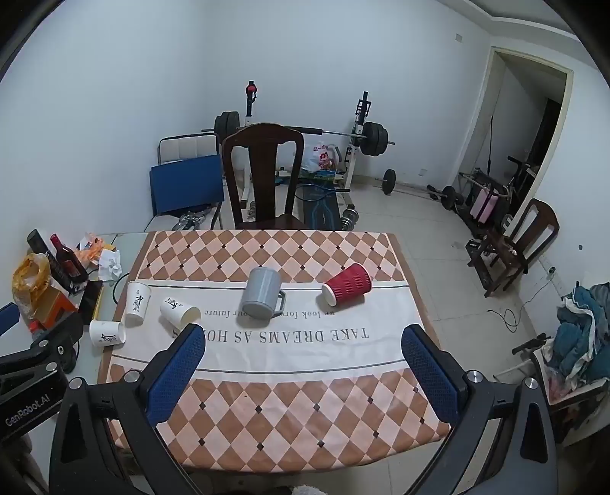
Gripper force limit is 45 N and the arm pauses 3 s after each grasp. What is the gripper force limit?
45 N
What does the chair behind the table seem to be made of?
It seems to be made of dark wood.
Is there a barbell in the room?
Yes, there is.
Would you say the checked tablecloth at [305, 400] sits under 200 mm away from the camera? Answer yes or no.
no
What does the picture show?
A robot gripper faces a table with a checked cloth, several cups and a mug, in a room with chairs and weightlifting equipment.
